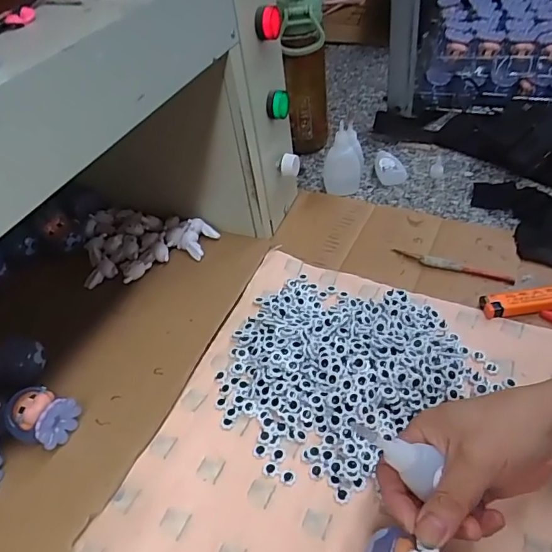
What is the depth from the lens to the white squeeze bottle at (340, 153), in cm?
61.5
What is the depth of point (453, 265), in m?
0.50
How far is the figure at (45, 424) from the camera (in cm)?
38.7
